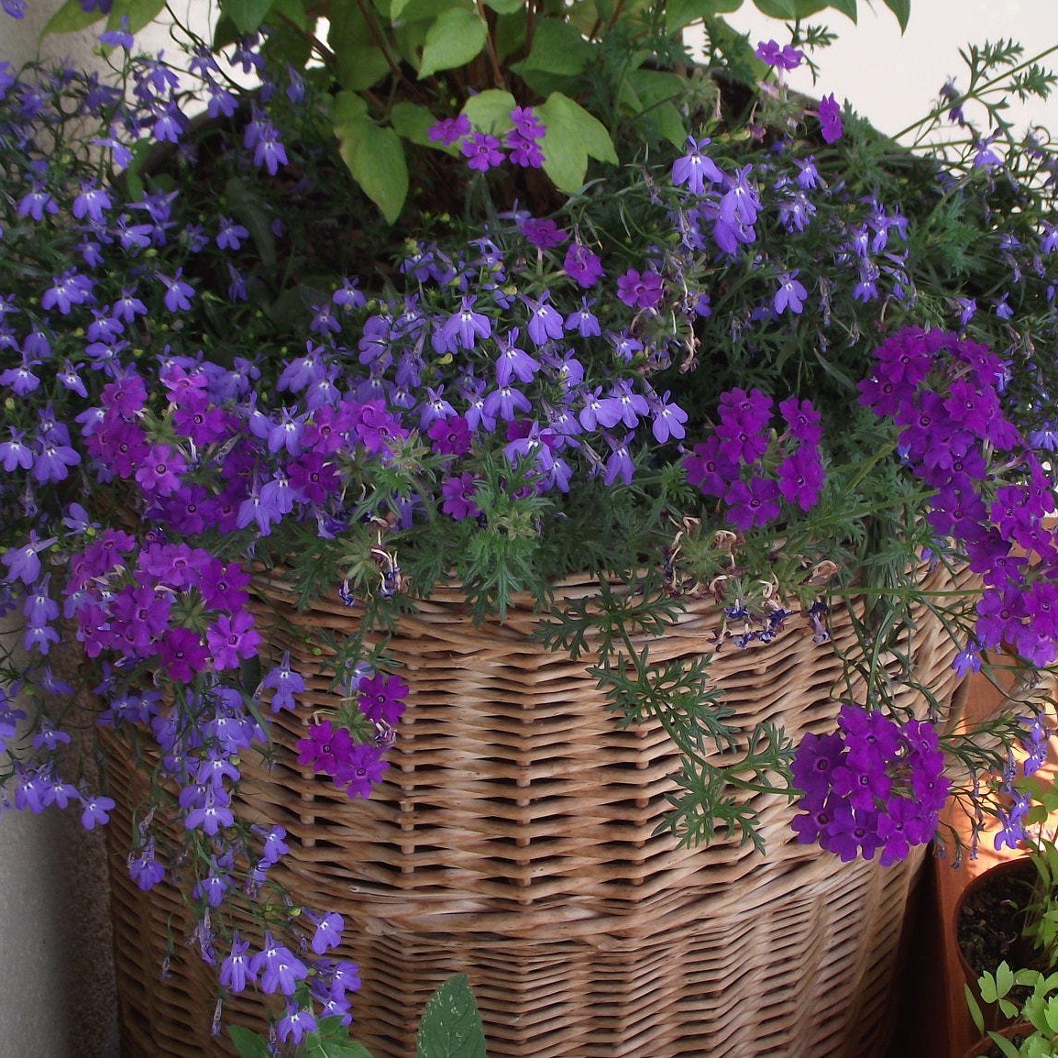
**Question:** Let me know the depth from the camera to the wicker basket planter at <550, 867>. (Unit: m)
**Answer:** 0.746 m

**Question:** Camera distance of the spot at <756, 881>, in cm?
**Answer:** 78.2 cm

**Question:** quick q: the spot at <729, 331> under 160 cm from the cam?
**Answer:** yes

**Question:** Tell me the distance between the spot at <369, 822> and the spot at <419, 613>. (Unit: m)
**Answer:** 0.108 m

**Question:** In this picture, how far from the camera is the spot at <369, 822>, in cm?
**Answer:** 74.0 cm

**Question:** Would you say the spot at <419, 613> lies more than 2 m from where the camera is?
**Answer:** no

